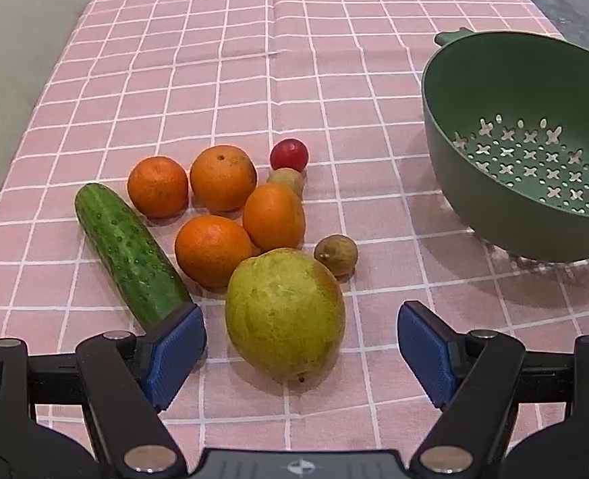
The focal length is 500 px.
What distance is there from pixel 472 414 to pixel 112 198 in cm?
28.9

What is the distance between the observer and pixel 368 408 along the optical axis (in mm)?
260

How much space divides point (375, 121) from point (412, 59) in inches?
4.27

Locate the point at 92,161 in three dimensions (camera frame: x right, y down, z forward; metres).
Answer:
(-0.167, -0.062, 0.388)

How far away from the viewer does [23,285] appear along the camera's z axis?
315mm

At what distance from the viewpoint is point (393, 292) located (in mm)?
304

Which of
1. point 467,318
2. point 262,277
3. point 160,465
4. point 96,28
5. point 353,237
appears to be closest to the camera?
point 160,465

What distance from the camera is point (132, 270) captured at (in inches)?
10.97

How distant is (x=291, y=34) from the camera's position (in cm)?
48.7

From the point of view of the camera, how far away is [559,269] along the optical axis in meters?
0.305

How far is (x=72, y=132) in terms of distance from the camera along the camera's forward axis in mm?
413

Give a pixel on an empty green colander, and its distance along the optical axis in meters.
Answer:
[554,140], 0.376 meters

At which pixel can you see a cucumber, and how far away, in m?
[131, 257], 0.282 m

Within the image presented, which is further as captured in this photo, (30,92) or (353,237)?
(30,92)

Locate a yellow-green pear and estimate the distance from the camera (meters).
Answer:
(286,315), 0.236 meters

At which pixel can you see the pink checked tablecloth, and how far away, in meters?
(298, 11), 0.518 meters

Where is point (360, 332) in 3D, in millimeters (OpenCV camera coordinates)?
(38, 55, 289)

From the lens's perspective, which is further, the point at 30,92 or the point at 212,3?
the point at 212,3

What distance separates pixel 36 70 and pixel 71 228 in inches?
10.92

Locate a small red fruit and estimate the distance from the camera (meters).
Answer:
[289, 153], 0.349 meters

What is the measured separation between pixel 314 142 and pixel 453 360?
305mm

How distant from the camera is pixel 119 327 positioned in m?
0.295
